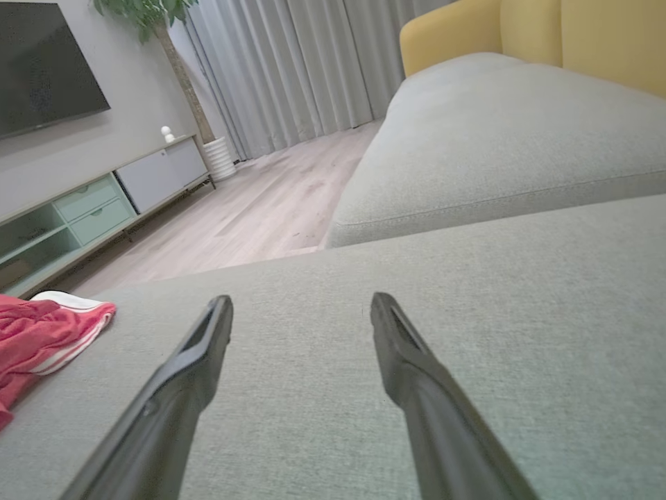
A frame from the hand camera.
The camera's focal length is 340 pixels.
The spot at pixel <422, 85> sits 161 centimeters from the camera.
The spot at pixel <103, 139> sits 241 centimeters from the camera.
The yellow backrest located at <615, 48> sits 84 centimeters from the camera.
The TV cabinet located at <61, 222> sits 175 centimeters from the camera.
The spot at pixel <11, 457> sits 21 centimeters from the camera.
